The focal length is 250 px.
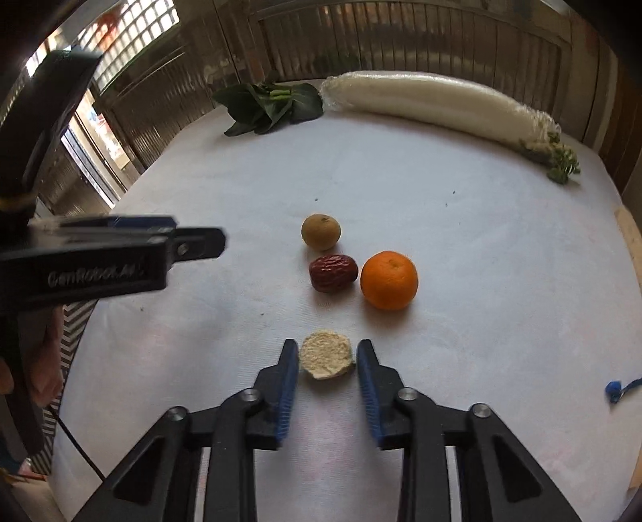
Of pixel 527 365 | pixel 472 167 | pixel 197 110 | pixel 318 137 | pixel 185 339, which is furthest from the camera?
pixel 197 110

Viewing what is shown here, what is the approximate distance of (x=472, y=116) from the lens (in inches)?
7.60

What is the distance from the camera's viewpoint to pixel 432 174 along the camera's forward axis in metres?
0.19

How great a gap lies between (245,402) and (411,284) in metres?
0.09

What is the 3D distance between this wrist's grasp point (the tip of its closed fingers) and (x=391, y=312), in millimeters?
43

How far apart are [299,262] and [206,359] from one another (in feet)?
0.29

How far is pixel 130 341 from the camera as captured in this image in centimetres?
15.5

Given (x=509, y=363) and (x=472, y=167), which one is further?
(x=472, y=167)

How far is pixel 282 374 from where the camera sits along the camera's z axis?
93mm

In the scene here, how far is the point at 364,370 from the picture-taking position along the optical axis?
0.10m

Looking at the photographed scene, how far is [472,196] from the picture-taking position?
168mm

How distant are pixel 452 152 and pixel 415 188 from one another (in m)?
0.08

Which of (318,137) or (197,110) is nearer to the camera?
(318,137)

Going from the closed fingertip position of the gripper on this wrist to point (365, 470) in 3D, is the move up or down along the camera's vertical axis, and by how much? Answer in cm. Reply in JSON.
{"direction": "down", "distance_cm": 5.4}

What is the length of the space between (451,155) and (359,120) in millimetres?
129

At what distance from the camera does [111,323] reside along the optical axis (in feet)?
0.56

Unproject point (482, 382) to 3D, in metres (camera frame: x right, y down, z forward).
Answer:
(0.085, 0.052, 0.104)

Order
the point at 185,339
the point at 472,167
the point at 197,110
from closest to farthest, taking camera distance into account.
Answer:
1. the point at 185,339
2. the point at 472,167
3. the point at 197,110

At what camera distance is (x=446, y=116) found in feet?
0.69

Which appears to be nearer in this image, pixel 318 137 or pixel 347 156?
pixel 347 156

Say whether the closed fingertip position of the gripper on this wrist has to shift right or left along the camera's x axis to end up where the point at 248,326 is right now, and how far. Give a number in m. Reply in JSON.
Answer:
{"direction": "left", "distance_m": 0.047}

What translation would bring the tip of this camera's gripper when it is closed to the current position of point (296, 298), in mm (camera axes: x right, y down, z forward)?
(-17, -28, 21)

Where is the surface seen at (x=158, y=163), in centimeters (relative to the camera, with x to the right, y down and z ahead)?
(-30.9, -22.7, 34.7)

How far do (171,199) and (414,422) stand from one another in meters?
0.32

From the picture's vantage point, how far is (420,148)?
210mm

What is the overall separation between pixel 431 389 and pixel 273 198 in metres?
0.19

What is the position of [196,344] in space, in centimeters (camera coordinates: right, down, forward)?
(-8.4, 4.0, 14.6)
